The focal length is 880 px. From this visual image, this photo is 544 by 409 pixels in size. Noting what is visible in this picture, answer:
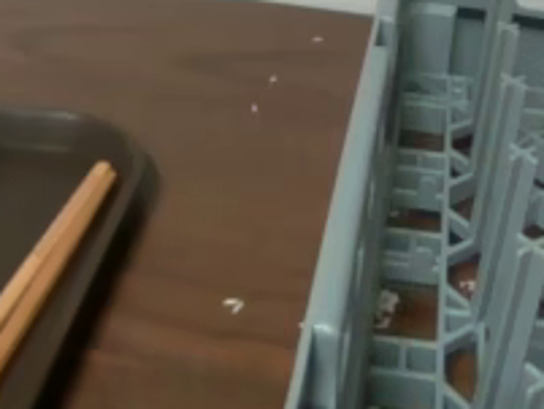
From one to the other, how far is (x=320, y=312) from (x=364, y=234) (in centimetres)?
5.3

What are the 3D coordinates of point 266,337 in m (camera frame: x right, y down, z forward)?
(0.000, 0.051, 0.347)

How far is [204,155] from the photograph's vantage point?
0.448 meters

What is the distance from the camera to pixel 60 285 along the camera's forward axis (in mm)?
360

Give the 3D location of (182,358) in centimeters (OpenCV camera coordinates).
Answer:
(-3.1, 5.6, 33.8)

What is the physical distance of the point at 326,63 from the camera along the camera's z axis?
53.8cm

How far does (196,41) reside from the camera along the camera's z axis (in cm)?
55.5

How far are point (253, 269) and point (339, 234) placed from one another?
14.7cm

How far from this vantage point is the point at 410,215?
401 mm

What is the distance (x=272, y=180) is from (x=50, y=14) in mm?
224

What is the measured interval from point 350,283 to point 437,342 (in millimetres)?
110

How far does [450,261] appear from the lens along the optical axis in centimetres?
37.2

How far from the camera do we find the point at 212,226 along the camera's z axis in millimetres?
403

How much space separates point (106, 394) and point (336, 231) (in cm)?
12.9

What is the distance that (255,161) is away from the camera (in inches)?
17.61

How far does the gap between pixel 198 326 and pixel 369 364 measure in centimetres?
7.2

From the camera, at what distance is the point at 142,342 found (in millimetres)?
344

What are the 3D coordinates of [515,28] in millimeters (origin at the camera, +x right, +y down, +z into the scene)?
(127, -91, 439)
